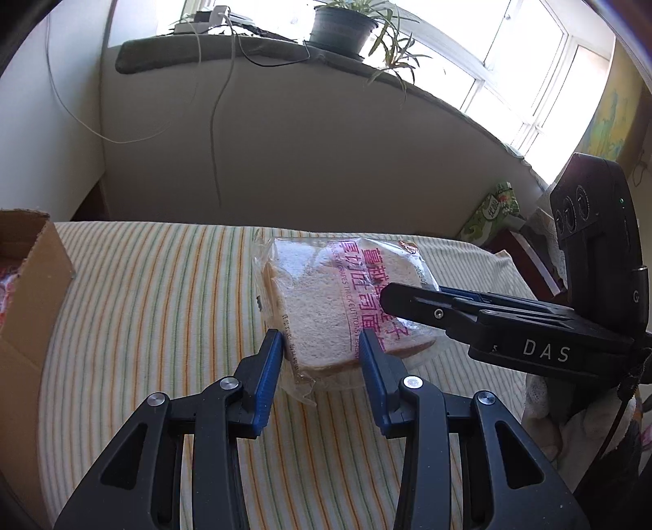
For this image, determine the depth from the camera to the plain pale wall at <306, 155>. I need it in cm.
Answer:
~52.4 cm
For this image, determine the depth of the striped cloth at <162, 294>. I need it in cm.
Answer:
~16.6 cm
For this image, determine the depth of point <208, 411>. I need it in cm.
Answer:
~6.0 cm
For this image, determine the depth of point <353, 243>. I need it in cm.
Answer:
~16.4 cm
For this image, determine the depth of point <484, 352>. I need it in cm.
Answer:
~7.5 cm
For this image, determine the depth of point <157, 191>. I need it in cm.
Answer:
~49.2 cm
